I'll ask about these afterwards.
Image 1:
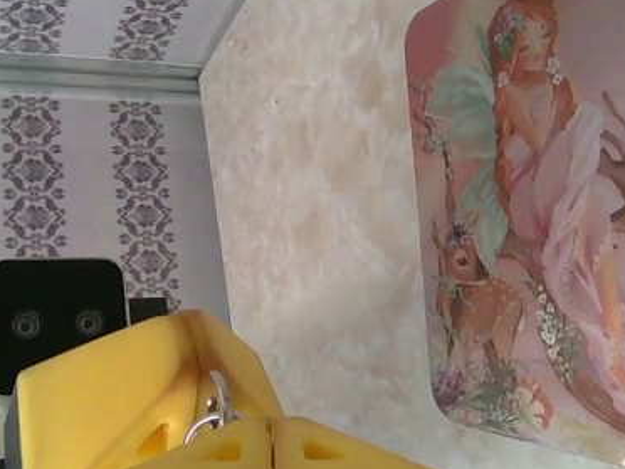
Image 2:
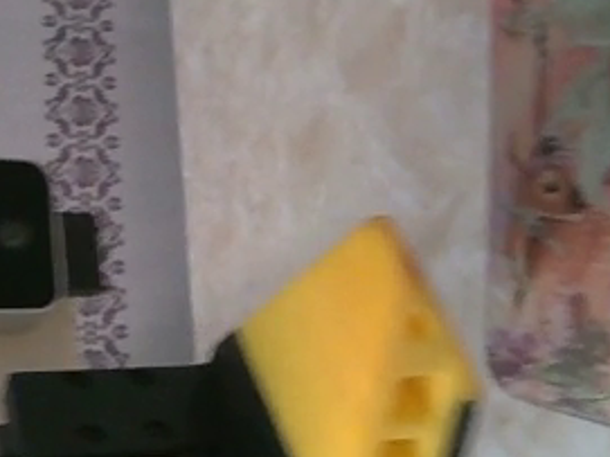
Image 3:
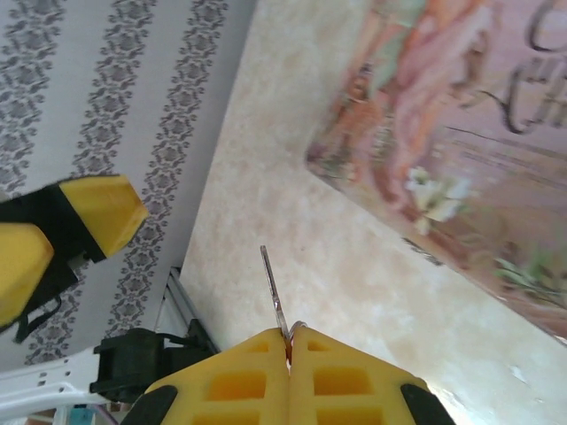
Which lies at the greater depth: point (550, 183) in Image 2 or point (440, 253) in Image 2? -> point (440, 253) in Image 2
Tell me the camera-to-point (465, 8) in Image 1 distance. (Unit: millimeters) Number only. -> 266
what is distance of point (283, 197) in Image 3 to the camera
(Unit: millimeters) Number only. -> 451
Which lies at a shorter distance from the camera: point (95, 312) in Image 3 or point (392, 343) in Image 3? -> point (392, 343) in Image 3
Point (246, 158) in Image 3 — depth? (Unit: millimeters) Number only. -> 572
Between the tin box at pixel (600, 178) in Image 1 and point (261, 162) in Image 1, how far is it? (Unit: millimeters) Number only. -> 474
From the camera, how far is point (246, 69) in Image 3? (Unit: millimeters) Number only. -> 655
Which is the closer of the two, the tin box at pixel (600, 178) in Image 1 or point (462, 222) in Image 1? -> tin box at pixel (600, 178) in Image 1
